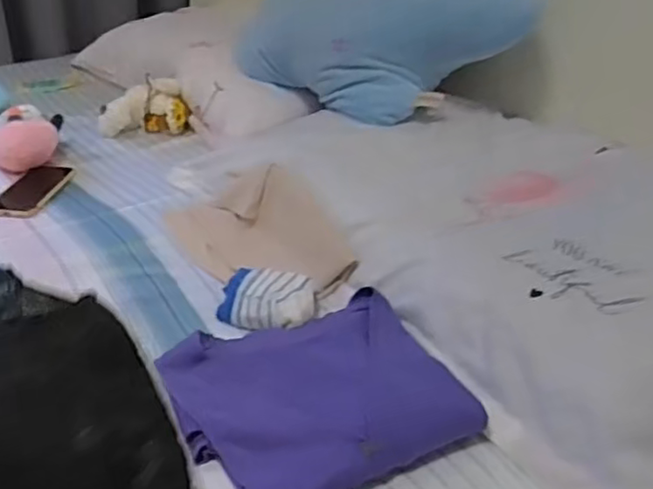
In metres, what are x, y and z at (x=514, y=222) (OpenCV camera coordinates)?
(0.195, -0.024, 0.749)

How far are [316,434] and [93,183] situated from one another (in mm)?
605

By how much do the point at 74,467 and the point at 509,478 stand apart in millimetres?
459

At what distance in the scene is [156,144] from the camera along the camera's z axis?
3.699 feet

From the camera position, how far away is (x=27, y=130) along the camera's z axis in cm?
100.0

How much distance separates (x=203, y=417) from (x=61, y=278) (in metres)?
0.313

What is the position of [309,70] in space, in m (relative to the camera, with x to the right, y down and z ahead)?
(-0.027, -0.256, 0.991)

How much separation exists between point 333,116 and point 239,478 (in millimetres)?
631

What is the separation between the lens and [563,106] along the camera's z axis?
1.013 metres

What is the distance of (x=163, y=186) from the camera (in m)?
0.995

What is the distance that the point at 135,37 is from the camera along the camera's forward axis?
4.506 ft

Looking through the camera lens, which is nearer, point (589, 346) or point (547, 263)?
point (589, 346)

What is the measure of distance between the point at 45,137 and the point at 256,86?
35.0cm

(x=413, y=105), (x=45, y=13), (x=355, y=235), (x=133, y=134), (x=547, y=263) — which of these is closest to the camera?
(x=547, y=263)

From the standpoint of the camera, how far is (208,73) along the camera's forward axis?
3.681ft

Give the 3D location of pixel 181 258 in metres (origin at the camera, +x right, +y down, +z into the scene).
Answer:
(-0.183, 0.018, 0.832)

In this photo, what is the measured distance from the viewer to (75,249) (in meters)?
0.833

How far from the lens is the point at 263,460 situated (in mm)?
554

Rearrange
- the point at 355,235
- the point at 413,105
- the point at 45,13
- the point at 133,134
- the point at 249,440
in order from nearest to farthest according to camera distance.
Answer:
the point at 249,440, the point at 355,235, the point at 413,105, the point at 133,134, the point at 45,13

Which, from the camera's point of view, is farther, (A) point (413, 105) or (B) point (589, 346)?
(A) point (413, 105)

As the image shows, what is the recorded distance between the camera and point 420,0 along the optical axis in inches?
34.81

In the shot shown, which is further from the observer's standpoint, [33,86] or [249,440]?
[33,86]

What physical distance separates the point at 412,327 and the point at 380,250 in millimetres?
101
